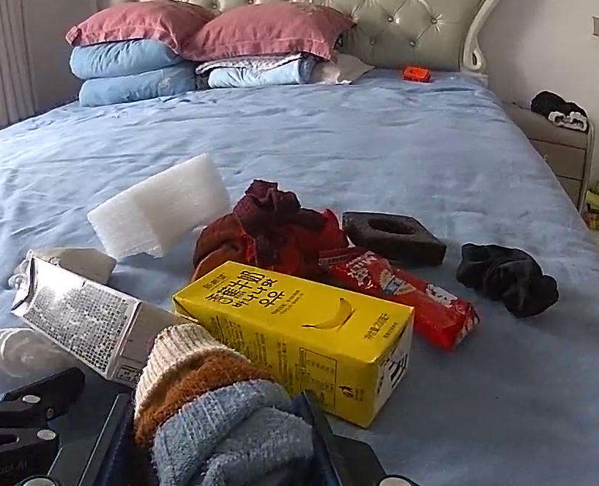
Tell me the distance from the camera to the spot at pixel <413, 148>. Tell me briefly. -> Looks like 0.680 metres.
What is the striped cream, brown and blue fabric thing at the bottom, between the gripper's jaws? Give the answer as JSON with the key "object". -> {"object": "sock"}
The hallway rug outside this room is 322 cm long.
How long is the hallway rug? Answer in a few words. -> 322 cm
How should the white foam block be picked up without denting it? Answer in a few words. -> Gently, with a light grip
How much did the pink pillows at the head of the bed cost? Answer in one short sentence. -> I can't tell their price from a photo.
